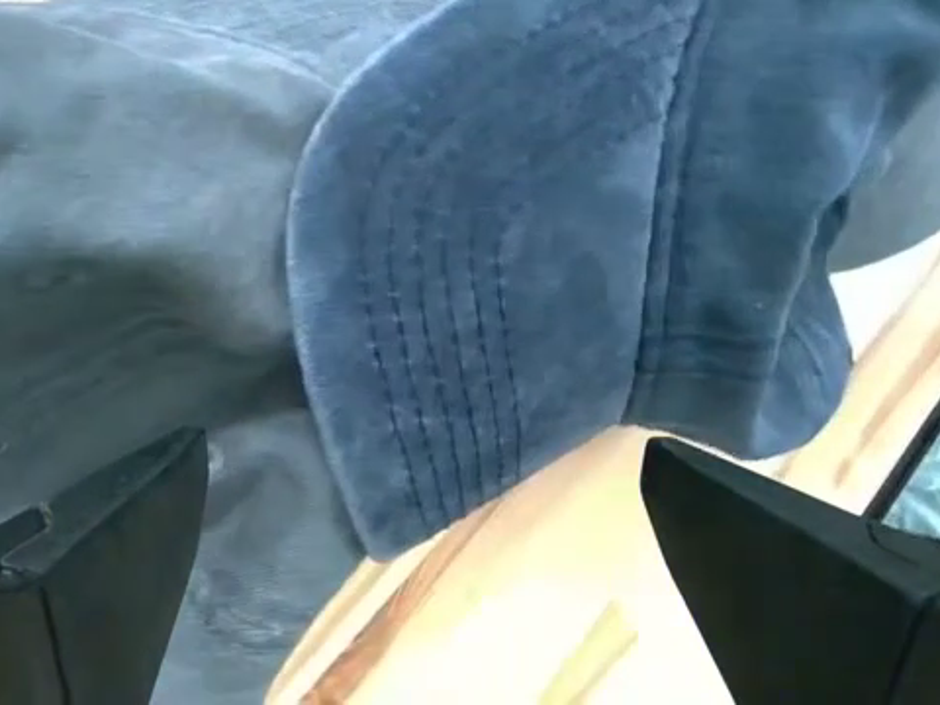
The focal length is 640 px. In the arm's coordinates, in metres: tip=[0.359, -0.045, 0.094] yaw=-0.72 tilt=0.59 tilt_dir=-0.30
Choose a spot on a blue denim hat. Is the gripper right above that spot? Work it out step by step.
Blue denim hat: at (586, 157)
Where the gripper would land: (388, 443)
Offset right in the image ≈ 0.035 m
Offset up in the image ≈ 0.056 m
Image right, in the arm's axes = (cos(yaw), sin(yaw)) = (cos(-0.72), sin(-0.72)) = (0.752, -0.659)
Image up, in the arm's axes = (-sin(yaw), cos(yaw)) = (0.659, 0.752)
Move = offset right × image right + offset up × image up = 0.035 × (0.752, -0.659) + 0.056 × (0.659, 0.752) = (0.063, 0.019) m
Goal = tip + move = (0.359, -0.045) + (0.063, 0.019) = (0.422, -0.026) m
Length of the move = √(0.063² + 0.019²) = 0.066 m
Lined up (within 0.02 m)? 0.066 ≥ 0.02, so no
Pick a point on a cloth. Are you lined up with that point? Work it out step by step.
Cloth: at (32, 183)
Where the gripper would land: (388, 443)
Offset right in the image ≈ -0.059 m
Offset up in the image ≈ 0.048 m
Image right, in the arm's axes = (cos(yaw), sin(yaw)) = (cos(-0.72), sin(-0.72)) = (0.752, -0.659)
Image up, in the arm's axes = (-sin(yaw), cos(yaw)) = (0.659, 0.752)
Move = offset right × image right + offset up × image up = -0.059 × (0.752, -0.659) + 0.048 × (0.659, 0.752) = (-0.013, 0.075) m
Goal = tip + move = (0.359, -0.045) + (-0.013, 0.075) = (0.346, 0.030) m
Length of the move = √((-0.013)² + 0.075²) = 0.076 m
Lined up (within 0.02 m)? 0.076 ≥ 0.02, so no
